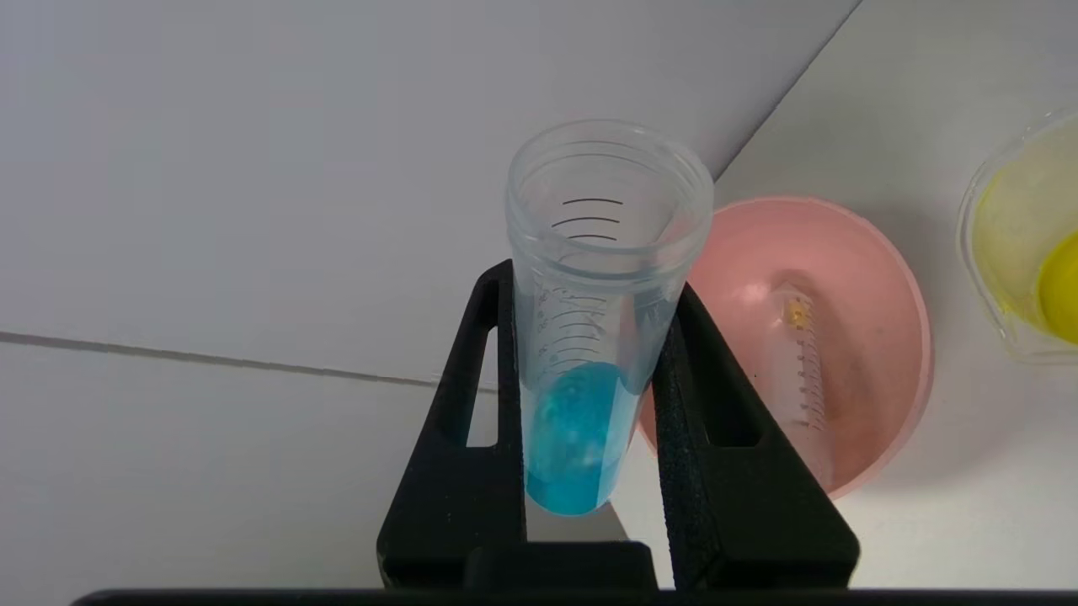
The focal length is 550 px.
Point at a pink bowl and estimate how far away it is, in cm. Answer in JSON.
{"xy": [798, 241], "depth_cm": 28.1}
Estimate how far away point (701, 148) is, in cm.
35.6
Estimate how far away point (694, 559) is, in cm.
7.4
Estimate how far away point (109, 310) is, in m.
0.27
